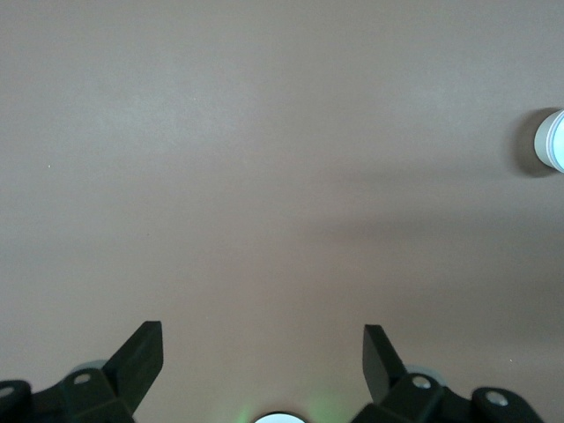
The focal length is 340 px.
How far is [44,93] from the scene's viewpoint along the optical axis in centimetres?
57.2

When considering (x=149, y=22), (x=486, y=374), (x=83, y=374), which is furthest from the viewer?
(x=486, y=374)

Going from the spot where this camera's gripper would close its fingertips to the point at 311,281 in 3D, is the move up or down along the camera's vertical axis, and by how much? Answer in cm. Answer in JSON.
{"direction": "down", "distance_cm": 6.2}

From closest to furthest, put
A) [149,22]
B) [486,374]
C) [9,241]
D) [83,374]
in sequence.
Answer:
[83,374], [149,22], [9,241], [486,374]

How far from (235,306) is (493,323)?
1.649ft

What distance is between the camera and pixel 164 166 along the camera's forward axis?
0.599 m

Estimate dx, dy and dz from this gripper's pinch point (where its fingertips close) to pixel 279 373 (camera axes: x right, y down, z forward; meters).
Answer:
(0.000, 0.254, 0.517)

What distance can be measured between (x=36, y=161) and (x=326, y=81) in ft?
1.718

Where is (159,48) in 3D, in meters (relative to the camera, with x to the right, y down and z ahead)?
(-0.206, -0.275, 0.560)

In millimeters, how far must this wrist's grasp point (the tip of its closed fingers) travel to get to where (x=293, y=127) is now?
475

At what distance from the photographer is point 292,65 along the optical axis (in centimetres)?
56.8

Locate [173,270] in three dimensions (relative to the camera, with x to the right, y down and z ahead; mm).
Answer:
(-209, 102, 637)

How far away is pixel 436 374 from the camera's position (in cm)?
68.3

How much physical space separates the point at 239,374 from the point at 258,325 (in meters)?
0.116

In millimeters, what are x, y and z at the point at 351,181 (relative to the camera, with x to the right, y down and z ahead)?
(118, -59, 607)

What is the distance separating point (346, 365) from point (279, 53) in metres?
0.594

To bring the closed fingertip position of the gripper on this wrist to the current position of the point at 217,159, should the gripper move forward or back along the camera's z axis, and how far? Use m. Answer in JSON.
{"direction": "forward", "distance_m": 0.433}

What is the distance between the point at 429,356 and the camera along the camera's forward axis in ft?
2.217

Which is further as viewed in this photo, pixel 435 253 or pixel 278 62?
pixel 435 253

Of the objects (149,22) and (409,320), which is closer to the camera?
(149,22)

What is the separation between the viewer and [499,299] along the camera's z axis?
25.68 inches

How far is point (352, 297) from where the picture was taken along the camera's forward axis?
650mm

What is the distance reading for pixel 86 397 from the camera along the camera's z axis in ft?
0.316

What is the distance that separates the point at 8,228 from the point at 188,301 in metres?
0.352

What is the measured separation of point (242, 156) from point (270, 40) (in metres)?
0.196

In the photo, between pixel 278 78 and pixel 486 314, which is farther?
pixel 486 314

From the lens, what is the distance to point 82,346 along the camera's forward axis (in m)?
0.667
